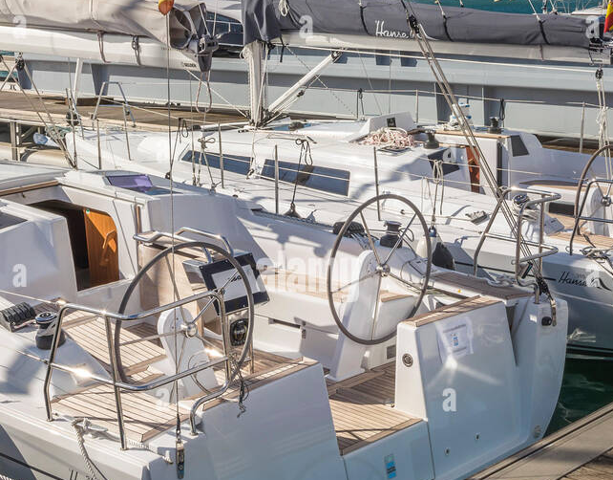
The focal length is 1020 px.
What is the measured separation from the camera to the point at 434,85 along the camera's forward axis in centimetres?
1986

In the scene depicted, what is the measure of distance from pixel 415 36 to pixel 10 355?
4298 mm

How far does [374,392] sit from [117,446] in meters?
2.21

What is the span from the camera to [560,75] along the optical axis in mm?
19208

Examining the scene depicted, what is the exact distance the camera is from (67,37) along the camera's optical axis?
8.26 meters

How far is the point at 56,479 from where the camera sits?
5634mm

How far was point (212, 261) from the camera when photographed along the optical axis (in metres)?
6.37

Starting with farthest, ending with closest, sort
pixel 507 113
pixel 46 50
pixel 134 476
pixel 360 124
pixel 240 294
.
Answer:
pixel 507 113 > pixel 360 124 > pixel 46 50 > pixel 240 294 > pixel 134 476

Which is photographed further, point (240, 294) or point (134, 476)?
point (240, 294)

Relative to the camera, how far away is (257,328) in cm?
766

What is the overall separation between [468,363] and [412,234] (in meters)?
3.18

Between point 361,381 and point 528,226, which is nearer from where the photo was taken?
point 361,381

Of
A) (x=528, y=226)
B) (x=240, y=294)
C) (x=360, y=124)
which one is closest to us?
(x=240, y=294)

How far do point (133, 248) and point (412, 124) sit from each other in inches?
241

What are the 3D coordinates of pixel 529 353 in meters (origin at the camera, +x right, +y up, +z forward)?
(1.56, -0.79, 7.10)

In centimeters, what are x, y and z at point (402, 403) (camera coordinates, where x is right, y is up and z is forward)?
(62, -106, 654)

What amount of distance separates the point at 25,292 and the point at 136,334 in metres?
0.84

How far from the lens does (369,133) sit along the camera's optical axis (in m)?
12.4

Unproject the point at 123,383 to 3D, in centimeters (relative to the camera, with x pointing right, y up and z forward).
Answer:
(-98, -77, 539)

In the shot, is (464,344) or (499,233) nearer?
(464,344)

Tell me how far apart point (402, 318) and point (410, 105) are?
1394 cm

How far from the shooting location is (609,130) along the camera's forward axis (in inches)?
735

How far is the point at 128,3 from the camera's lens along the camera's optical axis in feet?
25.4
